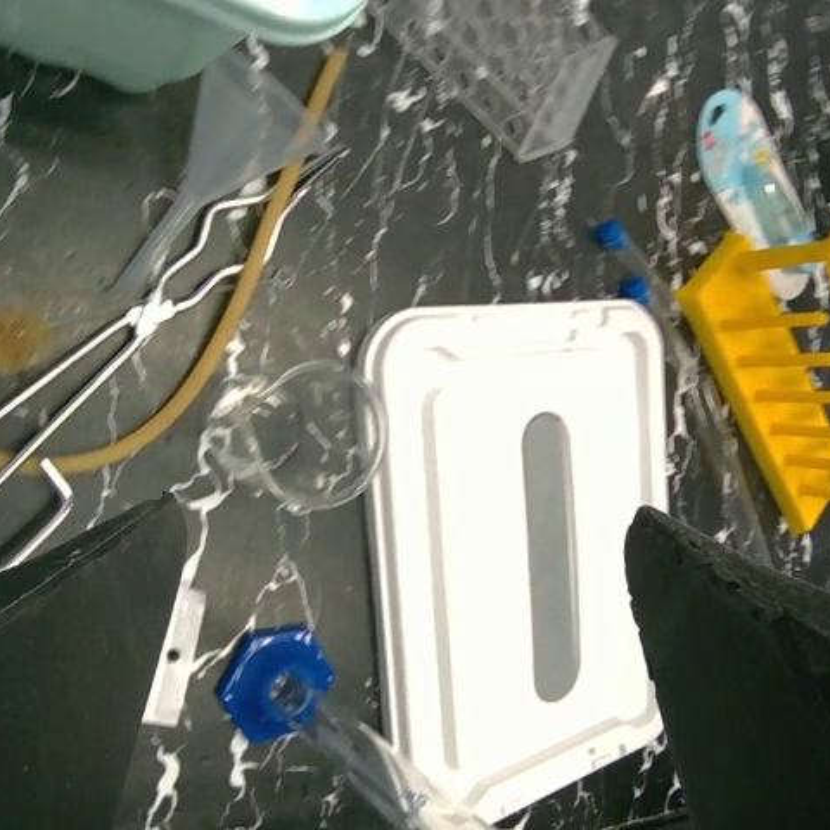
To tow the yellow rack at 742,324 further from the centre of the photo, which side of it should the rope be tied to, right or left?
Answer:
Right.
After exchanging the two side halves of this picture, would the right half contain the yellow rack at 742,324?
Answer:
No.
